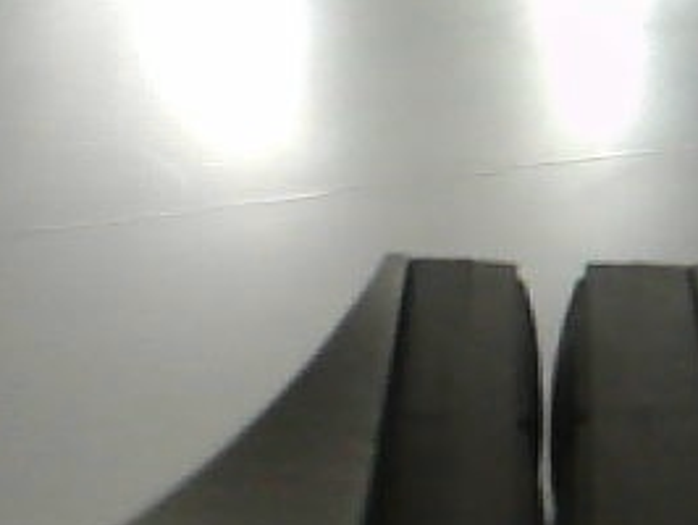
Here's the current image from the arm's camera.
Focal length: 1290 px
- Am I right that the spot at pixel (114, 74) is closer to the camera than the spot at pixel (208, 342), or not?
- no
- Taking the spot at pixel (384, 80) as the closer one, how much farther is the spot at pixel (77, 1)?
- My estimate is 46 centimetres.
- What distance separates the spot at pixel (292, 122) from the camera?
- The camera is 230 centimetres from the spot at pixel (292, 122).
